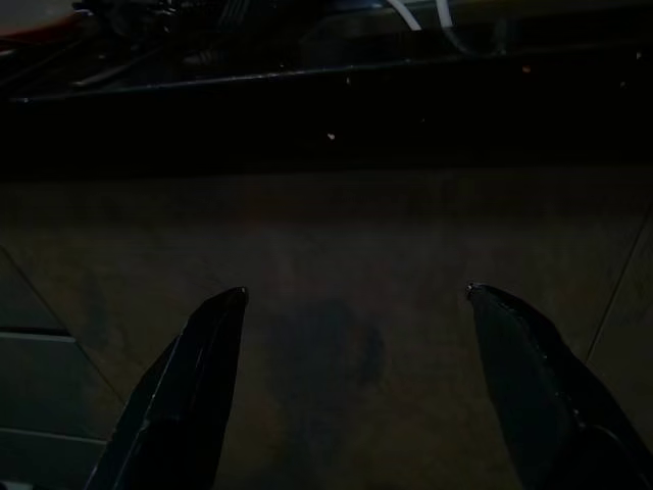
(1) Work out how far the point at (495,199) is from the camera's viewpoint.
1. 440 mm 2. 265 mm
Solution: 2
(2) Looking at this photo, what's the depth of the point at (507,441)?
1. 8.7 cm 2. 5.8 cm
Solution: 1
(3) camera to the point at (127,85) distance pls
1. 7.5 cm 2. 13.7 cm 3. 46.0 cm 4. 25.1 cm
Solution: 4
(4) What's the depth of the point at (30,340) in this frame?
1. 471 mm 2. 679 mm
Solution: 1
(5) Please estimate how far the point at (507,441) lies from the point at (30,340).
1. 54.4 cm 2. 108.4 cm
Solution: 1
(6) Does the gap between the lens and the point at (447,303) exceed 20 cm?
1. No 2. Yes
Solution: 2
